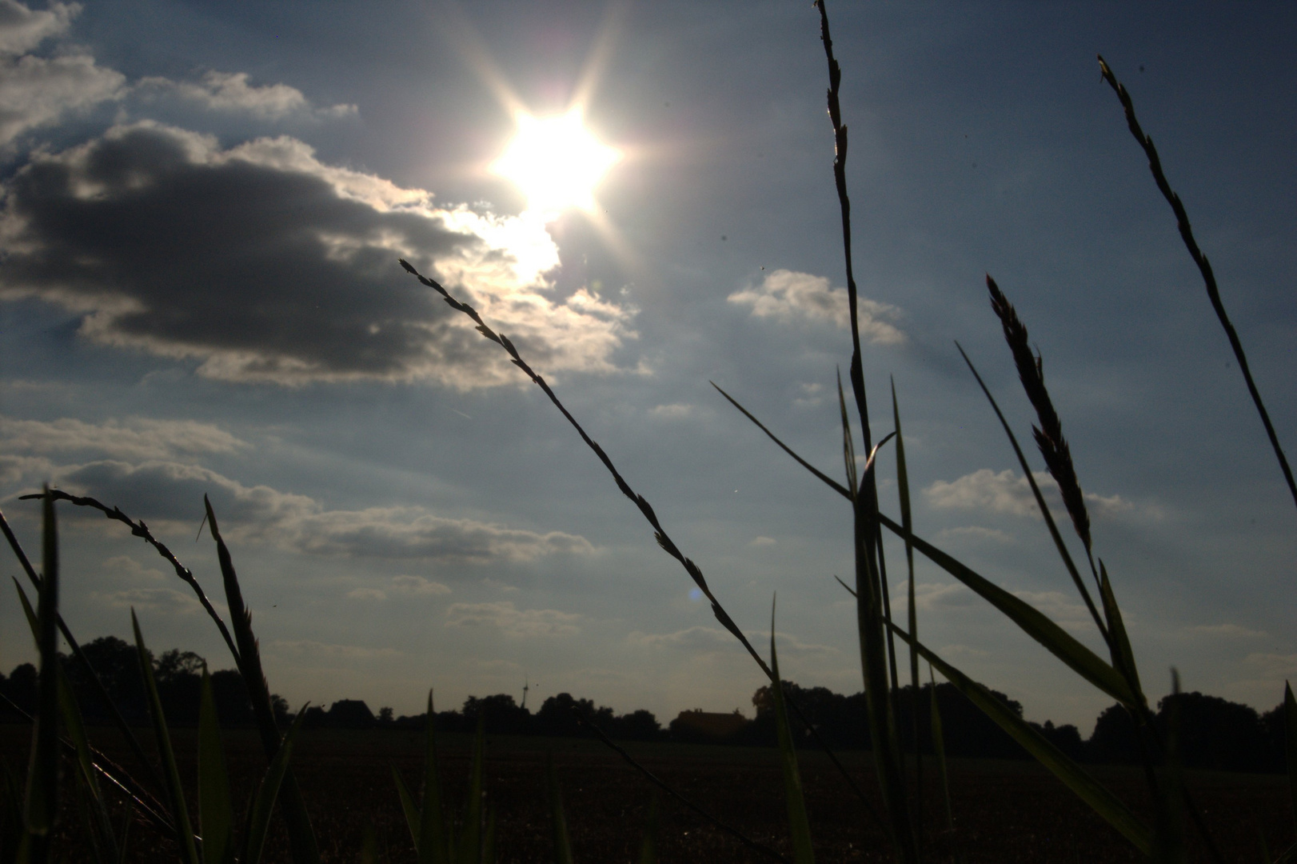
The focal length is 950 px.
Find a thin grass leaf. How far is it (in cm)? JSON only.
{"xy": [45, 701], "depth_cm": 35.5}
